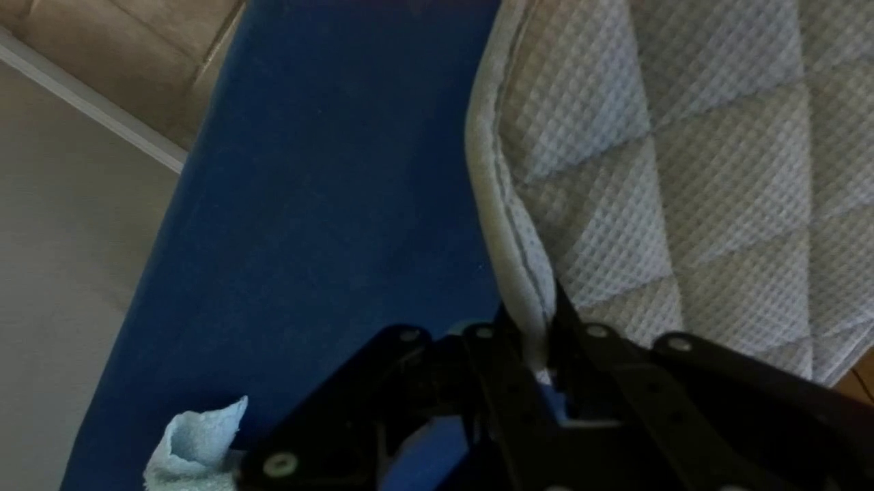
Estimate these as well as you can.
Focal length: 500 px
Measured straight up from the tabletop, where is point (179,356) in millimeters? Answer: 0 millimeters.
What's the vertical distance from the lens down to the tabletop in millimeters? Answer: 275 millimeters.
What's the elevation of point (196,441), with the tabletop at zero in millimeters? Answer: 23 millimeters.
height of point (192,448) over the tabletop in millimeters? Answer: 25 millimeters.
